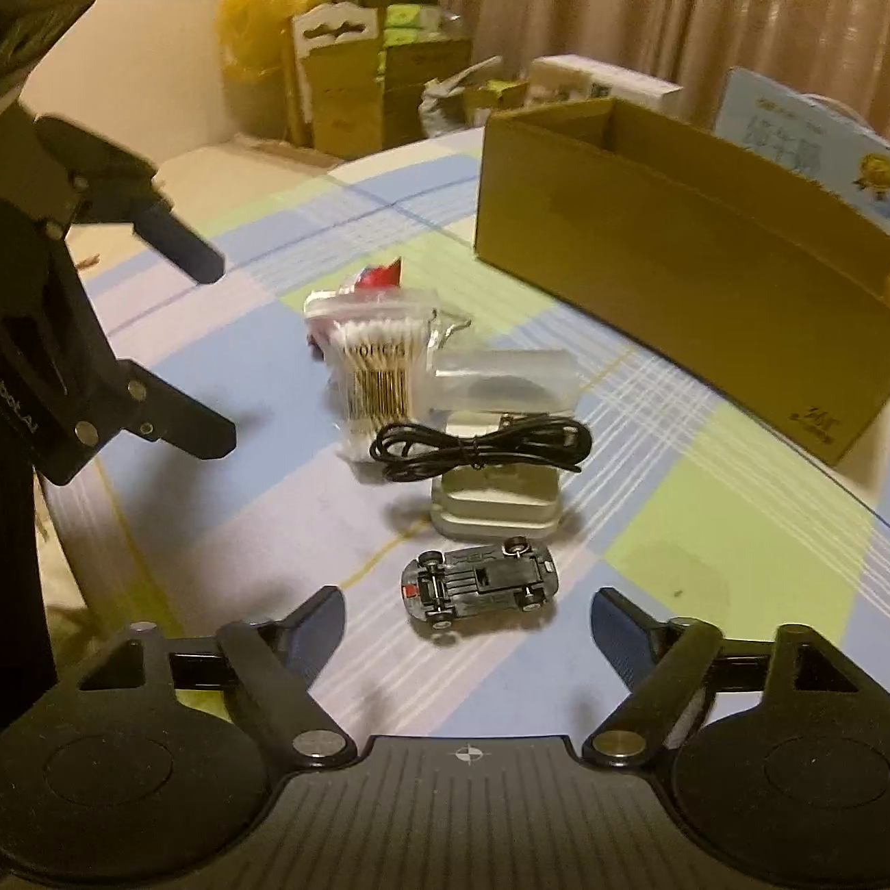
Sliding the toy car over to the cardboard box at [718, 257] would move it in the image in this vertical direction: up.
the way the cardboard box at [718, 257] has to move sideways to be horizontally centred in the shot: left.
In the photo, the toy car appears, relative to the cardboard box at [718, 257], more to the left.
